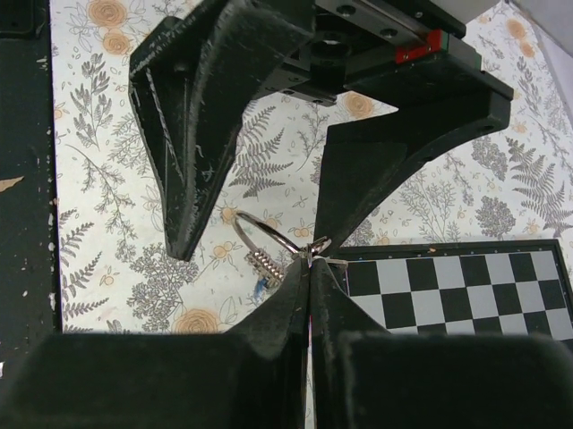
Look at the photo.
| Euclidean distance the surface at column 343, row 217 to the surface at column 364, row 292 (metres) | 0.20 |
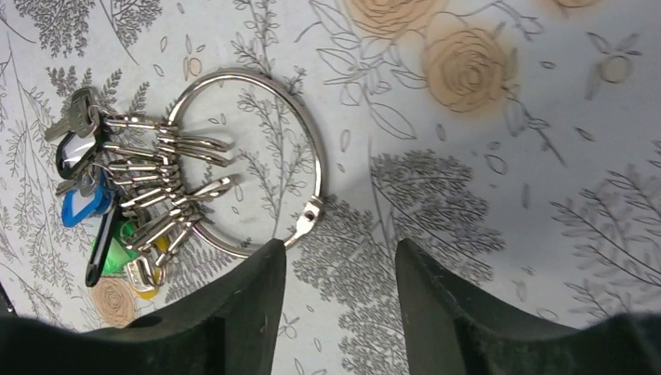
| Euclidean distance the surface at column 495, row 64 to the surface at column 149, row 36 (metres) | 0.15 |
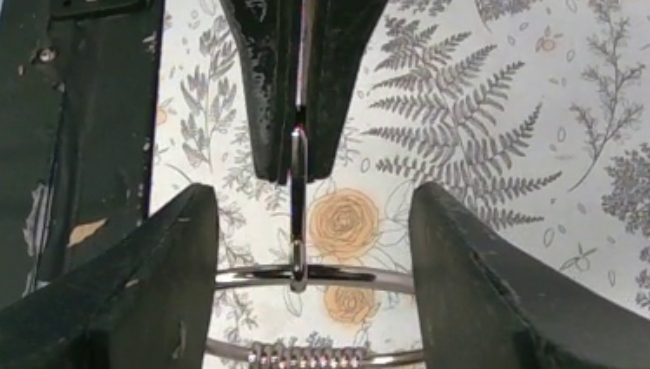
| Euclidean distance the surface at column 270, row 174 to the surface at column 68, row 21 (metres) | 0.40 |
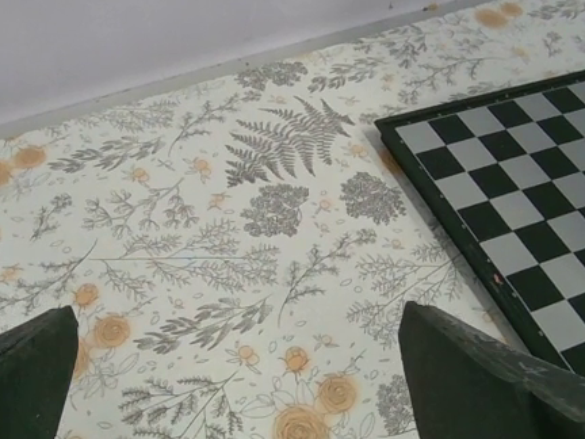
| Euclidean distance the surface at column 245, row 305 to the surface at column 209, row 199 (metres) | 0.11 |
